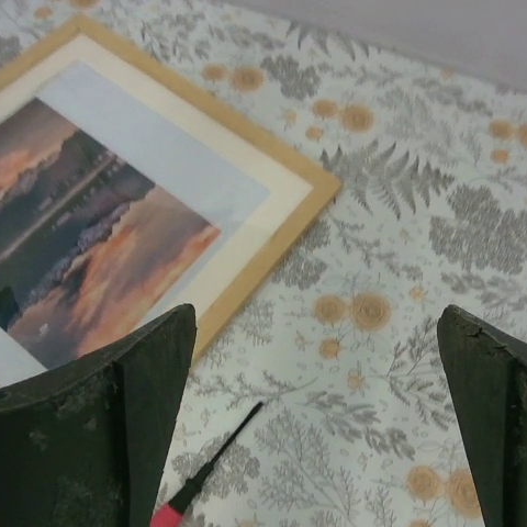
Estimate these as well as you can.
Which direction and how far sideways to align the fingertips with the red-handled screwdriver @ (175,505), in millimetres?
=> left: 117
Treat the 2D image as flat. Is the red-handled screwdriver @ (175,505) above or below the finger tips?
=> below
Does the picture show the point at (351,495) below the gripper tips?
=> yes
